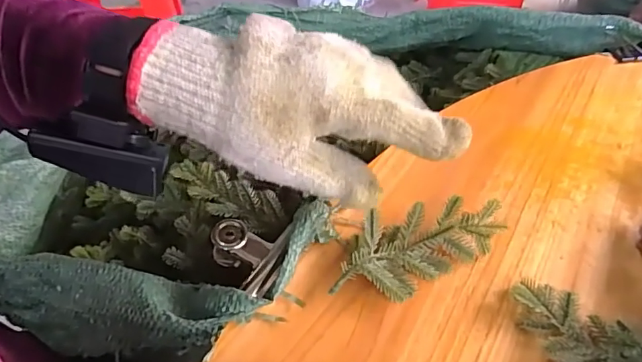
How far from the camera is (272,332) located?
0.874ft

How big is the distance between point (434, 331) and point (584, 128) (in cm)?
24.7

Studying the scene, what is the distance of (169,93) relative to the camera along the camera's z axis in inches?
9.46

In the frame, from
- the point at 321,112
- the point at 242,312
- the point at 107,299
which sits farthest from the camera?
the point at 107,299

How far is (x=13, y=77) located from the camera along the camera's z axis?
262 mm

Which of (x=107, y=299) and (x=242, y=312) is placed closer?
(x=242, y=312)

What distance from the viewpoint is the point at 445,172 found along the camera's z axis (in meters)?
0.360

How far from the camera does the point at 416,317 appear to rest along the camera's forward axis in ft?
0.916

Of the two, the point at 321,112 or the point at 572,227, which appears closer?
the point at 321,112

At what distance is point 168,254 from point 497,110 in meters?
0.308

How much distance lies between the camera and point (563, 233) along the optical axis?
330 millimetres

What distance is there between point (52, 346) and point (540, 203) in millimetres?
368

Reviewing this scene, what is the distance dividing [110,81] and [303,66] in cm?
10.2

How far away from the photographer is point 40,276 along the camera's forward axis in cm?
34.9

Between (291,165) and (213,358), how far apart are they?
4.33 inches

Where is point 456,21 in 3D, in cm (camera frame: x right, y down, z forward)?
(16.8, -19.7, 58.8)

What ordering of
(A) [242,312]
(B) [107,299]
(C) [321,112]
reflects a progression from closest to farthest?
1. (C) [321,112]
2. (A) [242,312]
3. (B) [107,299]

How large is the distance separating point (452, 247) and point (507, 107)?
0.176m

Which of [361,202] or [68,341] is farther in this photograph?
[68,341]

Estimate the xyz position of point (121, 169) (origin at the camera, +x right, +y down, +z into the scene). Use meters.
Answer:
(-0.109, -0.006, 0.259)

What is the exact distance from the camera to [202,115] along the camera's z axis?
0.790 ft

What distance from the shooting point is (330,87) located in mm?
236

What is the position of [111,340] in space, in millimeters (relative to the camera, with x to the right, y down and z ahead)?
(-139, 105, 314)
